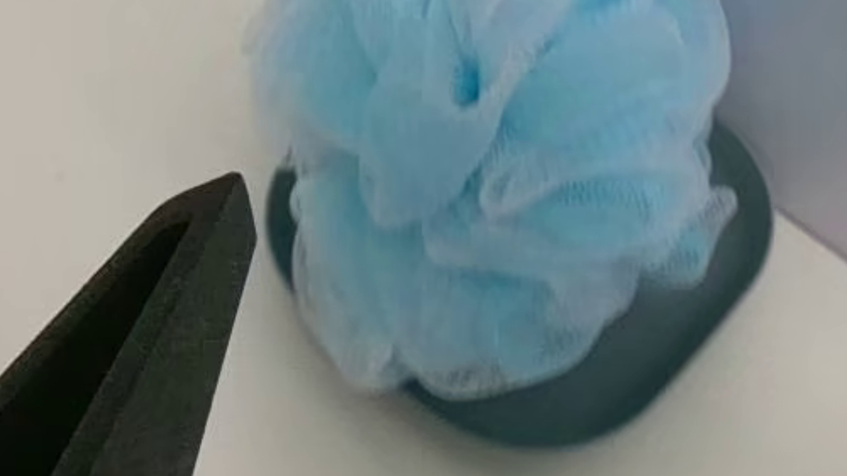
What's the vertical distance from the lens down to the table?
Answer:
31.8 centimeters
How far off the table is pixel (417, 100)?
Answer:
12.2 centimeters
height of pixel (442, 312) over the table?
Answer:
7.5 centimeters
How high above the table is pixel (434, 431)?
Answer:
0.0 centimeters
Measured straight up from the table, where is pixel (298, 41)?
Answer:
10.6 centimeters
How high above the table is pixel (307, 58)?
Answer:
10.7 centimeters
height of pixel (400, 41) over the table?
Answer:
12.5 centimeters
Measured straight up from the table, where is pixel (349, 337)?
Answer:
5.9 centimeters
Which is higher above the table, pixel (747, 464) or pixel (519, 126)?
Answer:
pixel (519, 126)
